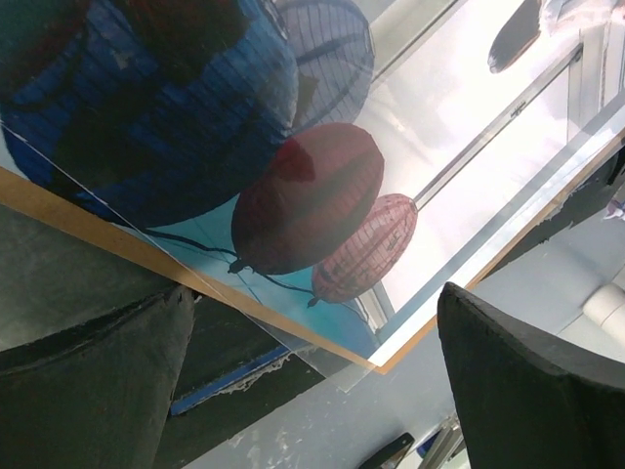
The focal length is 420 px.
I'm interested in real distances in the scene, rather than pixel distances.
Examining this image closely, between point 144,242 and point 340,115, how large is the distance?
0.07 m

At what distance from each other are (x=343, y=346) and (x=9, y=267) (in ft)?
0.53

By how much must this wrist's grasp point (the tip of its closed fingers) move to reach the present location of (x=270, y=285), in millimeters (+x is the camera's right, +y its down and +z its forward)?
(-16, 2, 15)

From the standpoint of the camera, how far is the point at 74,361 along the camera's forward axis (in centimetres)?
8.2

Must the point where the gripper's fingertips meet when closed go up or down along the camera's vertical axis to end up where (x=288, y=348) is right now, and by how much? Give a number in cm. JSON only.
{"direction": "down", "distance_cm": 3.7}

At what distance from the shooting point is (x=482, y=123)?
0.18 meters

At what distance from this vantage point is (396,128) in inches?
5.93

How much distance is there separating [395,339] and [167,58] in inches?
8.68

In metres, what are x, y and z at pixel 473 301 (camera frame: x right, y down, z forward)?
(0.045, 0.019, 0.116)

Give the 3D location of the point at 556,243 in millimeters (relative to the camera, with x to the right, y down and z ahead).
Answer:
(227, 9, 380)

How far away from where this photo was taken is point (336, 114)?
0.13 metres

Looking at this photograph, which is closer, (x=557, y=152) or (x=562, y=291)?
(x=557, y=152)

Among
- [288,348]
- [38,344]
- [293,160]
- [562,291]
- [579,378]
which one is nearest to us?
[579,378]

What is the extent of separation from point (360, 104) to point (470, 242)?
0.468 feet

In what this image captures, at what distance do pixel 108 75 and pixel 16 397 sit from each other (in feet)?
0.21

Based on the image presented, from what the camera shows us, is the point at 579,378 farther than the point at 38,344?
No

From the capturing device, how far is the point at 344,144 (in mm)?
141

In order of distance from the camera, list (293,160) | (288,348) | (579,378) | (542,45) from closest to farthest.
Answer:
(579,378) < (293,160) < (542,45) < (288,348)

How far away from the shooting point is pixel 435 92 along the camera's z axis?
0.495 ft

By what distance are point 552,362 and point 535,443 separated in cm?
1.5

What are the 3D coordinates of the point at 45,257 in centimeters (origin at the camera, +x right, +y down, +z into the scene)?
(-6.9, 0.6, 11.2)

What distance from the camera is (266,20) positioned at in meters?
0.10

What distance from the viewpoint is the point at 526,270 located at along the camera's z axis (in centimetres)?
37.9

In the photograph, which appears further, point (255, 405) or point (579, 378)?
point (255, 405)

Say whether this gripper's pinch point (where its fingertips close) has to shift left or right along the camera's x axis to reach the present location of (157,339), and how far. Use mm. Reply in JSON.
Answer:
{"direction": "left", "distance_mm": 44}

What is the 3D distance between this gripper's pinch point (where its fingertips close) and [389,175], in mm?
53

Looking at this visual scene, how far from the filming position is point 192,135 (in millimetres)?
109
